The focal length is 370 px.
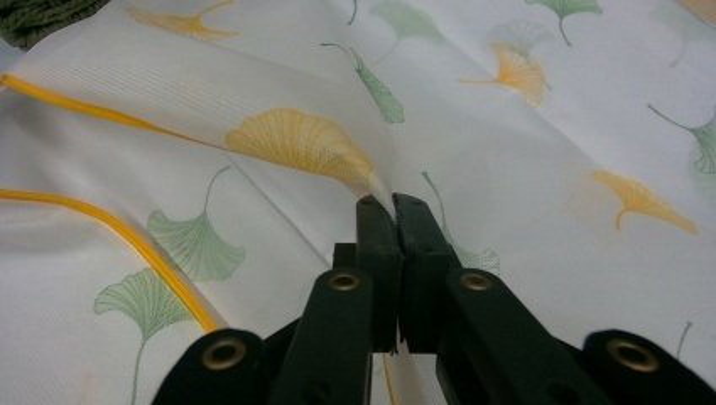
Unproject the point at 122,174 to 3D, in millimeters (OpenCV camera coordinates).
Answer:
(-126, -15, 196)

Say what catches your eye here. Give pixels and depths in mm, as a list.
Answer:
- small peak (304, 140): 165 mm

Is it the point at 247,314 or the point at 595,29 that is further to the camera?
the point at 595,29

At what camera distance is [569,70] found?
25.1 centimetres

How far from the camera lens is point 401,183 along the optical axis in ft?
0.684

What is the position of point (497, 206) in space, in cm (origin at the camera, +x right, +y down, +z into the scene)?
(7.9, 0.3, 20.8)

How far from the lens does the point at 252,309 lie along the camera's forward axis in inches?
6.93

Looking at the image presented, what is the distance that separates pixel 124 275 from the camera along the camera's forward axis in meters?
0.176

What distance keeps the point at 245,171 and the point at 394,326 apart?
0.472 ft

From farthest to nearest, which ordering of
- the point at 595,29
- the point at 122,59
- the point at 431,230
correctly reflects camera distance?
the point at 595,29
the point at 122,59
the point at 431,230

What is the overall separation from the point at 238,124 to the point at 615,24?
284mm

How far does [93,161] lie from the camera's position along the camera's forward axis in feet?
0.650

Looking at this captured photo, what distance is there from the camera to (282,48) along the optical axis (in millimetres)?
221

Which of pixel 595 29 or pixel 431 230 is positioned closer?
pixel 431 230

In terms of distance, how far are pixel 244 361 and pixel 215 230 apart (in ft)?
0.468

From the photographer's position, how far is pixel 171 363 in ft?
0.540

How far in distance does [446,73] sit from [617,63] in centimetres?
12.6

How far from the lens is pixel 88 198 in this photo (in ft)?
0.626
